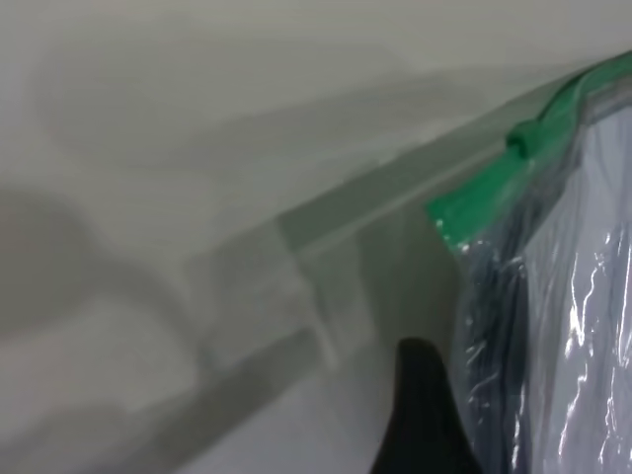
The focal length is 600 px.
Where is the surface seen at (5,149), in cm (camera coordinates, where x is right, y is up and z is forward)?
(-5.9, 1.8, 11.5)

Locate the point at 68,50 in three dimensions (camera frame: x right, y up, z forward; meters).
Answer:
(-0.051, 0.039, 0.123)

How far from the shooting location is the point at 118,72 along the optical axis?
0.128 meters

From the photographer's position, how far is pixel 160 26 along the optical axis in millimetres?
133

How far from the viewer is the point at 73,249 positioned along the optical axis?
12.0cm

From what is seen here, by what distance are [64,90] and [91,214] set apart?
2.5 centimetres

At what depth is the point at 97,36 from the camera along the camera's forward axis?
126 mm

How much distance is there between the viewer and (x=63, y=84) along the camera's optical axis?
0.399ft

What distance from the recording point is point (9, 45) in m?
0.117

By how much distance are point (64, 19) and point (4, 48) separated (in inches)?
0.54

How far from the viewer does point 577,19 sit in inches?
8.37

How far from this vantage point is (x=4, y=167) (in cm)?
11.4

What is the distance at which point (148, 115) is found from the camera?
0.130 metres

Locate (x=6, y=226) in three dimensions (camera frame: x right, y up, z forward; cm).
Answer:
(-5.9, 0.3, 11.4)
